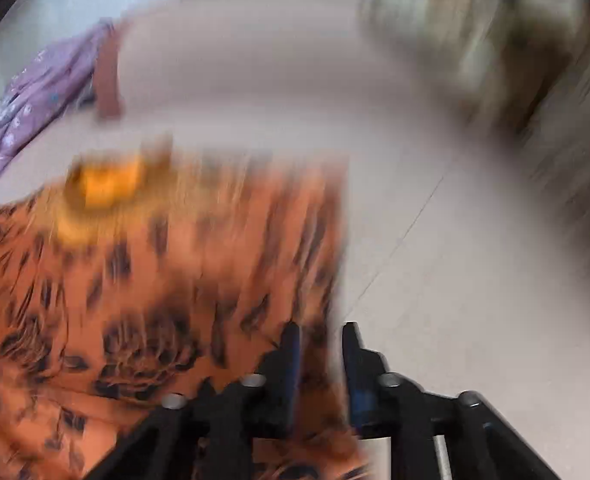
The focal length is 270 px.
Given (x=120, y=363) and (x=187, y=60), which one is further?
(x=187, y=60)

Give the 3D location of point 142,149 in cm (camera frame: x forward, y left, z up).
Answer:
(28.1, 19.3, 11.6)

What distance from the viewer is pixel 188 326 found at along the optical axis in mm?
139

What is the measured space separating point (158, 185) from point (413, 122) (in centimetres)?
36.2

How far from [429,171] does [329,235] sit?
0.544 feet

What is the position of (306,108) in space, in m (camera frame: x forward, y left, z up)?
(0.357, -0.013, 0.195)

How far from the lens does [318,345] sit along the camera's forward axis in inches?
5.49

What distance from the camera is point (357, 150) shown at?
0.280 m

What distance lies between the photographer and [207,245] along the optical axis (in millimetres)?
177

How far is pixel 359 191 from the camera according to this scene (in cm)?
23.2

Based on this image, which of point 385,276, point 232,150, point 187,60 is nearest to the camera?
point 385,276

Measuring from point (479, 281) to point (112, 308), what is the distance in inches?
10.67

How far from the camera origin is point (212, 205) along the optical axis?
201mm

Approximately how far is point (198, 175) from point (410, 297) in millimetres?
197

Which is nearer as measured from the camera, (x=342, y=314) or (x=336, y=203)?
(x=342, y=314)

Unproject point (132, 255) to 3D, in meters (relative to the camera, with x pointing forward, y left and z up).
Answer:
(0.166, 0.119, -0.009)

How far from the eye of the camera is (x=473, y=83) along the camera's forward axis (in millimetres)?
320

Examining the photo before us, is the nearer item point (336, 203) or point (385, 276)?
point (385, 276)

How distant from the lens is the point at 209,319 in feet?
0.471

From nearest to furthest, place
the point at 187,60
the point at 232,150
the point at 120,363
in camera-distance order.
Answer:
the point at 120,363 → the point at 232,150 → the point at 187,60

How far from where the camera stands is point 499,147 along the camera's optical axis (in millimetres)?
350

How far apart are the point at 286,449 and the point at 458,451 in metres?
0.083

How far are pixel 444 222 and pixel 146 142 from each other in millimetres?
359
